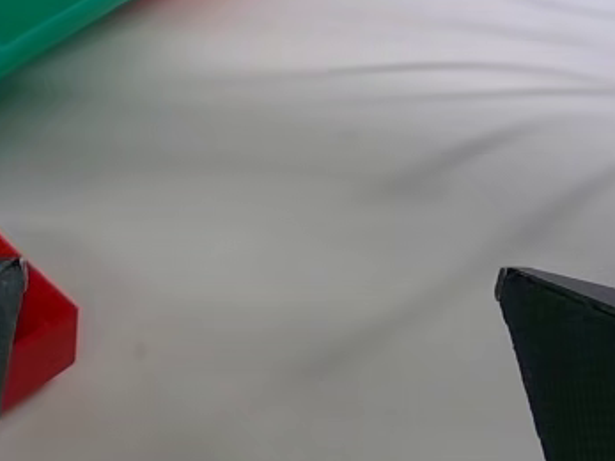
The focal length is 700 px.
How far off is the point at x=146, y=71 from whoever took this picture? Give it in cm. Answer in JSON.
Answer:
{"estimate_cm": 25.0}
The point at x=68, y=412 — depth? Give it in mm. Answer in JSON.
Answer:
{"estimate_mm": 145}
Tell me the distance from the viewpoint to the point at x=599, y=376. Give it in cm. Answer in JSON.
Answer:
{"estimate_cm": 8.2}
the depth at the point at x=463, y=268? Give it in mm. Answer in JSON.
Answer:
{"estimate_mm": 212}
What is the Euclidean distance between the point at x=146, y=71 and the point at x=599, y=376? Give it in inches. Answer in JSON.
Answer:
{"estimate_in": 8.1}
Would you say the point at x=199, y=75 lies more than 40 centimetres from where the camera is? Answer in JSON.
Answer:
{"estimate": false}
